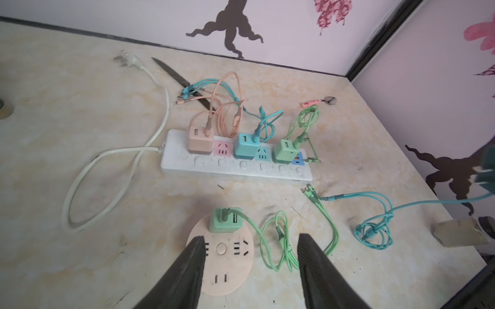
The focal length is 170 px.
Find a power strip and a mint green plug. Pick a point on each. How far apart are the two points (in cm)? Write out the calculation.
Power strip: pixel (217, 164), depth ≈ 31.6 cm
Mint green plug: pixel (225, 222), depth ≈ 22.5 cm
Gap in the image plane ≈ 6.9 cm
Depth gap = 31.6 - 22.5 = 9.1 cm
Straight-line distance = √(gap in the image plane² + depth gap²) = √(6.9² + 9.1²) = 11.4 cm
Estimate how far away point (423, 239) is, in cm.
42.8
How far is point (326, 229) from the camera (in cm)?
35.4
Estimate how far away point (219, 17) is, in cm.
51.1
